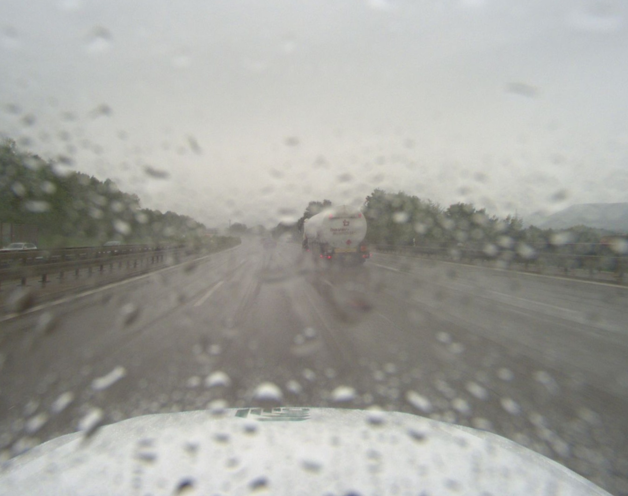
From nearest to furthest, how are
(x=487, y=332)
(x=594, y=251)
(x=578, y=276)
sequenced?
(x=487, y=332) → (x=578, y=276) → (x=594, y=251)

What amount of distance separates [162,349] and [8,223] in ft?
218

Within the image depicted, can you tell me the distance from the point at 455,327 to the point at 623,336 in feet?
7.60

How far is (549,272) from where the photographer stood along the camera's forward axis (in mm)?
17832

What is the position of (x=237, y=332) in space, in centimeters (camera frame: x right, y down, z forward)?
(-131, 141, 757)

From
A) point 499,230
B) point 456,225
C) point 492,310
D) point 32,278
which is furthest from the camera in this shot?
point 456,225

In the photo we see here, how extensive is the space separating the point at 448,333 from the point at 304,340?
229 centimetres

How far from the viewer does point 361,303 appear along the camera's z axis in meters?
23.4

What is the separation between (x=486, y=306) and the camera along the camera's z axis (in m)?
10.3

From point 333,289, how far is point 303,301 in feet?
5.42

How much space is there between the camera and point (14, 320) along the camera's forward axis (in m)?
9.23

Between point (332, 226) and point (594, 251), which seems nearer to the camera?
point (594, 251)

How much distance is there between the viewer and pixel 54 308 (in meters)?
10.5

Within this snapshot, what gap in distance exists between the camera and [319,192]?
76.7 ft

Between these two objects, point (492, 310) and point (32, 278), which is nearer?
point (492, 310)

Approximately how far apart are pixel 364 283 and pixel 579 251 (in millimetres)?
9151

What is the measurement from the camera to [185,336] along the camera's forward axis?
7.25 meters

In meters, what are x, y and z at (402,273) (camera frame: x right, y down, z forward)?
(4.30, 1.25, 23.24)

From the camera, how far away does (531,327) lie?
796 centimetres

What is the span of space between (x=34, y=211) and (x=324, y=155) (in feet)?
209

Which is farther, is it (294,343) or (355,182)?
(355,182)

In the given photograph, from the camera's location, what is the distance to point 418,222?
59109 mm

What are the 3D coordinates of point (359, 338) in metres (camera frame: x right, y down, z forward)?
(2.16, 4.44, 23.18)
